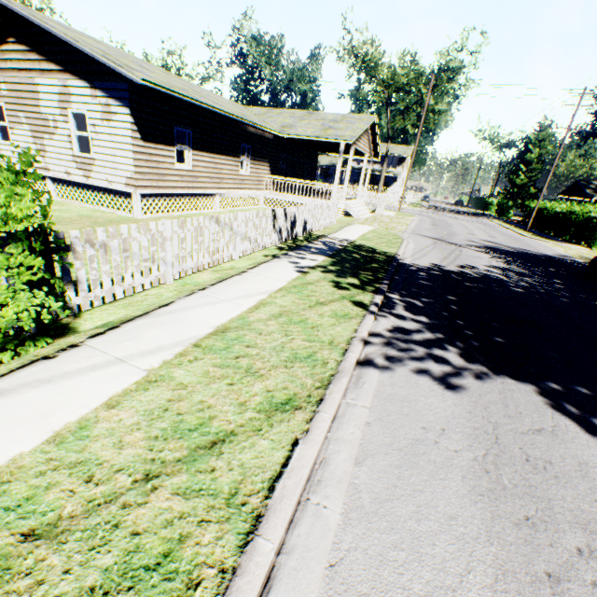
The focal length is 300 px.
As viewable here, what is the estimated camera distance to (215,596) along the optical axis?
1.75m

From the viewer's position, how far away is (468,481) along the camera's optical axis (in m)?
2.81

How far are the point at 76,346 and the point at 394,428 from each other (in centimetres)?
397

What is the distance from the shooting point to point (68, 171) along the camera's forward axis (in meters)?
12.3

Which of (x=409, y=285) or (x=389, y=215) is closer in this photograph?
(x=409, y=285)

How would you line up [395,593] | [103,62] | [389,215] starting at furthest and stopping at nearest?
[389,215] > [103,62] > [395,593]

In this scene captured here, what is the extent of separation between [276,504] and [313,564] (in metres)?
0.44

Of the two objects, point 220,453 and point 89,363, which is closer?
point 220,453

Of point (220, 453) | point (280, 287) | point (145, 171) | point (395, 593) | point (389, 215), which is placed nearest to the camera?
point (395, 593)

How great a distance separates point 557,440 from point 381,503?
2.48 m

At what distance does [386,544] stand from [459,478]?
3.46 ft

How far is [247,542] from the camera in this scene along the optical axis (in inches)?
79.9

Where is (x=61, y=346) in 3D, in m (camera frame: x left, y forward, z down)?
(2.94, 3.70, 0.59)

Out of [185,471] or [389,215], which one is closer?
[185,471]

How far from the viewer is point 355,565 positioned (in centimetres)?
209

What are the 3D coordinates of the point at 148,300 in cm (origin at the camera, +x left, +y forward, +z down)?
(270, 538, 4)

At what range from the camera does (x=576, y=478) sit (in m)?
3.00

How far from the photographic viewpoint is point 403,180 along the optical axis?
6253cm

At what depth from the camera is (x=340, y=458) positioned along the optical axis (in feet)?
9.43

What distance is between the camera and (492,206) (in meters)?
61.2

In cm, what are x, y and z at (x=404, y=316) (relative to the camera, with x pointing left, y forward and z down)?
(-222, 625, 38)

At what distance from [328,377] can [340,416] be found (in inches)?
21.9

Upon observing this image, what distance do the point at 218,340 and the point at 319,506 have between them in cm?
251
